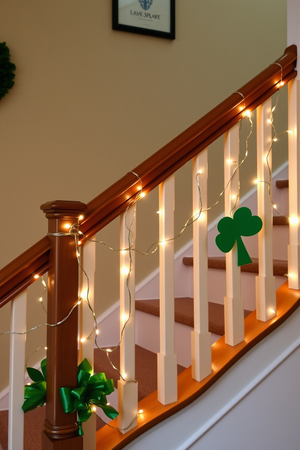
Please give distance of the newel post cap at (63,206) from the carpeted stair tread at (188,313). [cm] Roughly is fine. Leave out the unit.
95
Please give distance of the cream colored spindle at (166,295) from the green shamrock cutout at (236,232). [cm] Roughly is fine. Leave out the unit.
32
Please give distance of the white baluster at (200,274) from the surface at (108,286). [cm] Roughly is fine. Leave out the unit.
103
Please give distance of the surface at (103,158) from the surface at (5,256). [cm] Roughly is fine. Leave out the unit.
66
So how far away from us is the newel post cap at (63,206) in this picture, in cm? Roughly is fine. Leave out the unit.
176
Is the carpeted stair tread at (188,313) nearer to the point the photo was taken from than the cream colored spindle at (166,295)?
No
